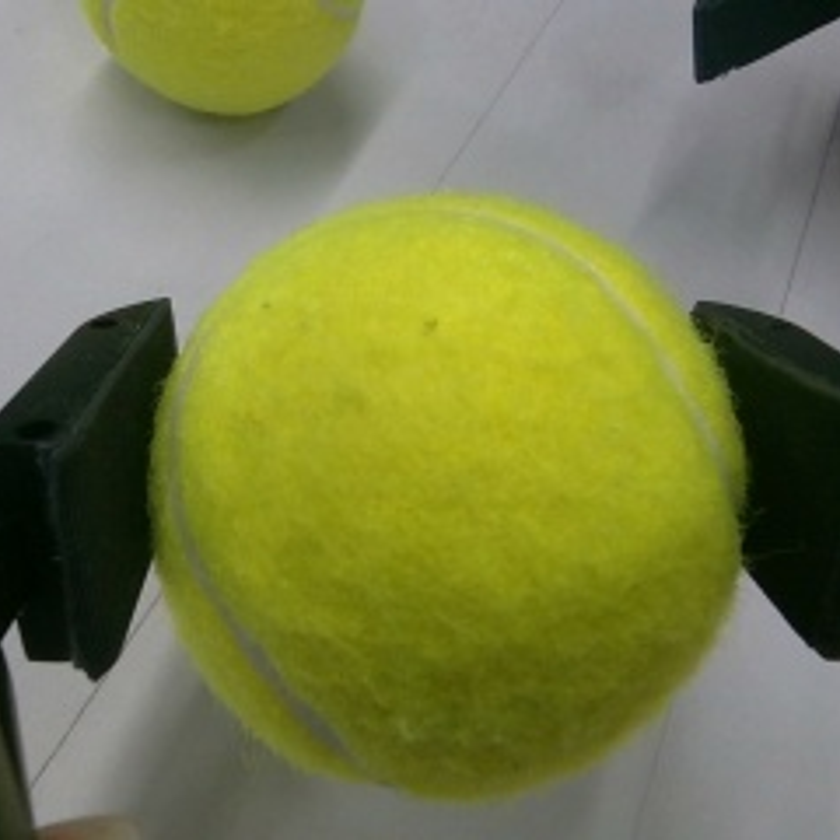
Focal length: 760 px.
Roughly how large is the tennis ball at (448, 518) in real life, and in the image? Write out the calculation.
Actual size ≈ 6.4 cm
Edges: (448, 197), (448, 796)
Size in the image = 796 − 197 = 599 px
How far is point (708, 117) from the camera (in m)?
0.229
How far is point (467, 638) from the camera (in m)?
0.071
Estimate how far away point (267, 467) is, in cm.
7.6
